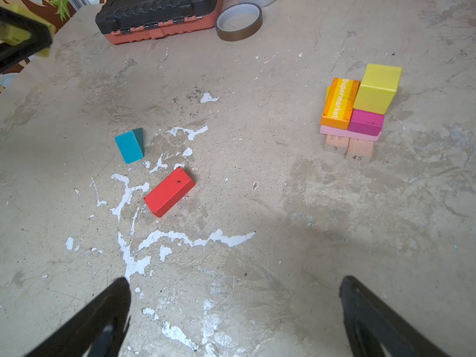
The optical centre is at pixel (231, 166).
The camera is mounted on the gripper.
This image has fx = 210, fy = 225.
Give me the signed offset of the wedge from the camera along each of the axes x right, y down, z forward, in inches.
(-6.0, -1.4, 12.3)
